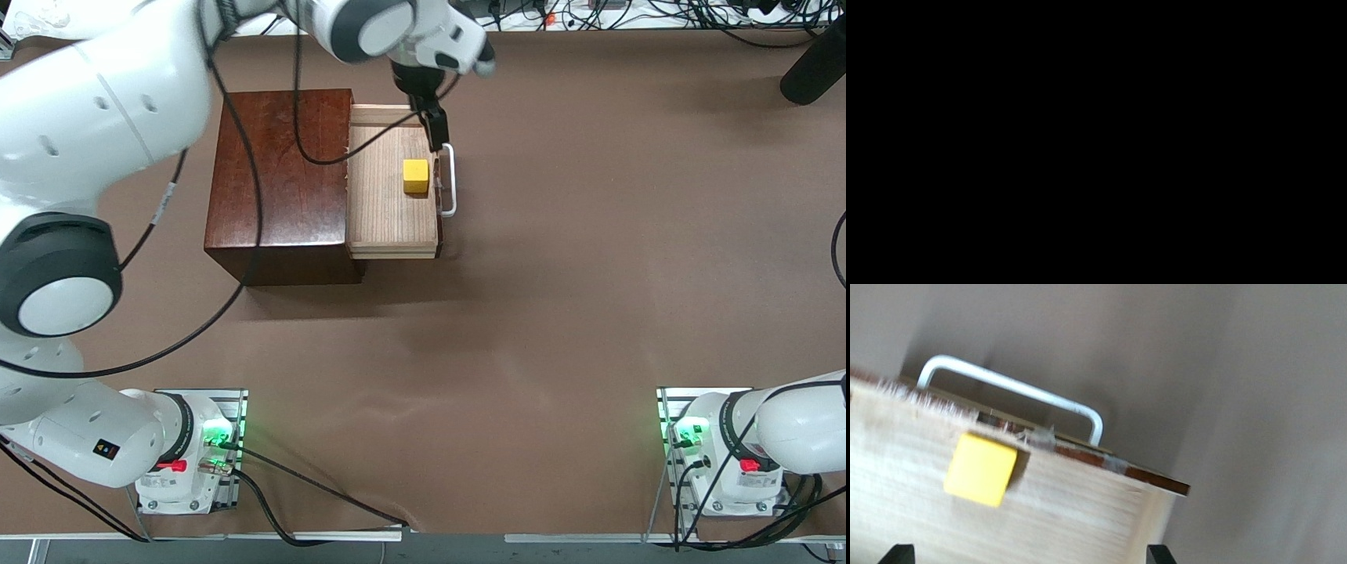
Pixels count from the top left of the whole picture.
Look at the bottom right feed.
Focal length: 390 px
- Relative to the TCP, is the yellow block near (980,469) off to the right?
- no
- What is the depth value of the yellow block near (980,469)?
- 33.3 centimetres
